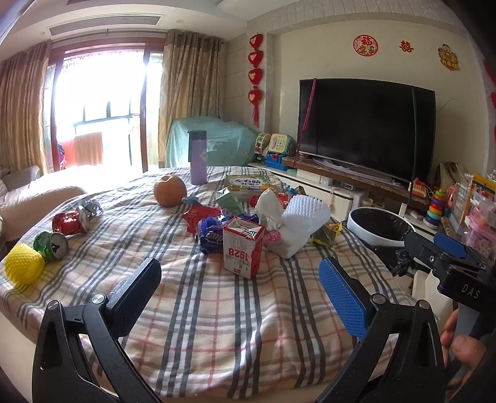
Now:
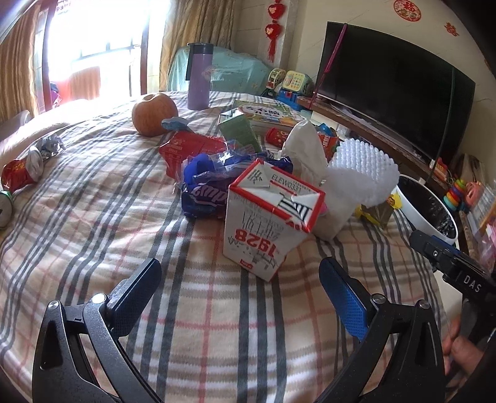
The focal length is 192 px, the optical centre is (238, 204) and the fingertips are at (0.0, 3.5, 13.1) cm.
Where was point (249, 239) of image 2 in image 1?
[235, 253]
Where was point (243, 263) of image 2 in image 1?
[235, 270]
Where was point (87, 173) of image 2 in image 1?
[131, 230]
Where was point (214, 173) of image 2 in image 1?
[216, 226]
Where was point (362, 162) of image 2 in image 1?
[302, 209]
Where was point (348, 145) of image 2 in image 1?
[294, 200]
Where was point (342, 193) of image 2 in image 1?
[293, 229]
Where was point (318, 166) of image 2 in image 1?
[277, 216]
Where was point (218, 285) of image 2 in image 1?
[222, 282]
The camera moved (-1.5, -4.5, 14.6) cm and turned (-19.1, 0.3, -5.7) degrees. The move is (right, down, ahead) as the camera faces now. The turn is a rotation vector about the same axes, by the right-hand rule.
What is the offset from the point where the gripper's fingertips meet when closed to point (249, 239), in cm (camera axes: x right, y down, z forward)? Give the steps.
Match in image 1: (235, 253)
Lens distortion: small
Corrected for the turn = (235, 253) rotated by (19.1, -0.3, 5.7) degrees = (233, 187)
Shift in y = 187 − 239 = -52 px
Pixels from centre = 187 − 204 = -17 px
Depth = (focal length × move down − pixels from centre × move ahead) ÷ shift = (192 × (-4.5) − (-17) × 14.6) ÷ (-52) = (-864 − (-248.2)) ÷ (-52) = -615.8 ÷ (-52) = 11.8 cm
Right of the camera = (x − centre x) × depth ÷ focal length = (249 − 238) × 11.8 ÷ 192 = 0.7 cm
Down from the camera = (y − centre y) × depth ÷ focal length = (239 − 204) × 11.8 ÷ 192 = 2.2 cm
From the fingertips = (right, down, depth) − fingertips = (0.7, 2.2, 11.8) − (0.0, 3.5, 13.1) = (0.7, -1.3, -1.3) cm
Between the fingers? maybe
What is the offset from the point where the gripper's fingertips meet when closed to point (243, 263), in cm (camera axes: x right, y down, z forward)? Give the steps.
Match in image 1: (235, 270)
Lens distortion: small
Corrected for the turn = (235, 270) rotated by (19.1, -0.3, 5.7) degrees = (231, 203)
Shift in y = 203 − 263 = -60 px
Pixels from centre = 203 − 204 = -1 px
Depth = (focal length × move down − pixels from centre × move ahead) ÷ shift = (192 × (-4.5) − (-1) × 14.6) ÷ (-60) = (-864 − (-14.6)) ÷ (-60) = -849.4 ÷ (-60) = 14.2 cm
Right of the camera ≈ 0.3 cm
Down from the camera ≈ 4.5 cm
From the fingertips = (right, down, depth) − fingertips = (0.3, 4.5, 14.2) − (0.0, 3.5, 13.1) = (0.3, 1.0, 1.1) cm
Between the fingers? maybe
